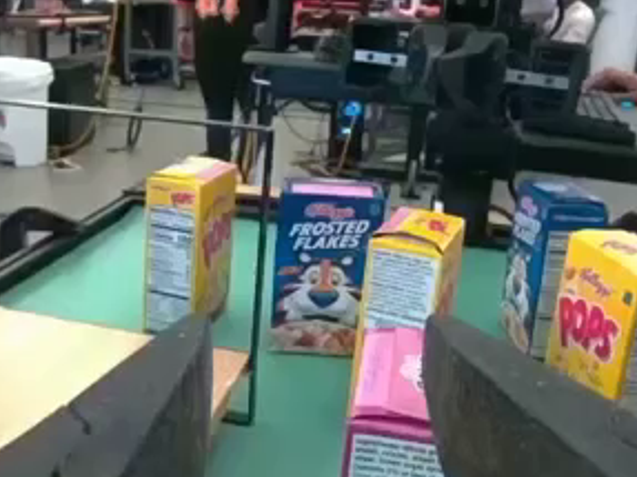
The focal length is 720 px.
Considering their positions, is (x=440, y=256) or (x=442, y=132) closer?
(x=440, y=256)

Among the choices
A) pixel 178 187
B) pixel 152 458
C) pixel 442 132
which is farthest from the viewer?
pixel 442 132

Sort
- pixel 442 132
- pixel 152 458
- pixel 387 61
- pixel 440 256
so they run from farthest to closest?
pixel 442 132, pixel 387 61, pixel 440 256, pixel 152 458

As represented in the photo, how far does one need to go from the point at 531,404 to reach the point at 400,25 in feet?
1.778

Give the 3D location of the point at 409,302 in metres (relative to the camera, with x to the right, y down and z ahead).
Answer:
(0.049, 0.035, 0.402)

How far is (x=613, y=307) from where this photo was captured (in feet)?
1.326

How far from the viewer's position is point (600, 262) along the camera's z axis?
41.6 centimetres

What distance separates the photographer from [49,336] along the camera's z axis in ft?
1.369

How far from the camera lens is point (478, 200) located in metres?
0.745

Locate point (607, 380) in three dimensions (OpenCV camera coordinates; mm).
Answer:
(156, 77, 408)

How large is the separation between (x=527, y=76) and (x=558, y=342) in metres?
0.216

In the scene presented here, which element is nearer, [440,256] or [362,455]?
[362,455]

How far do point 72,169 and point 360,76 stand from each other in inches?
151.83

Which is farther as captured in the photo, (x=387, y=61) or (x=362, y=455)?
(x=387, y=61)

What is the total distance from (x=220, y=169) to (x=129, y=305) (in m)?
0.137

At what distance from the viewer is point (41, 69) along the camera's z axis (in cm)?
406.7

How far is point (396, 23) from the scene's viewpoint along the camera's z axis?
1.918 feet

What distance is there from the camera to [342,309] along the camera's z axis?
0.511 meters

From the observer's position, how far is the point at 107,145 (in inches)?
185.50

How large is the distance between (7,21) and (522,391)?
4.931m

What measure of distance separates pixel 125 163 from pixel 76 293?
3.900 m

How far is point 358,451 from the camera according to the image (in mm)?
230

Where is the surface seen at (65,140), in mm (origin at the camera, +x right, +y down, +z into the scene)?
(-1623, -624, 4458)
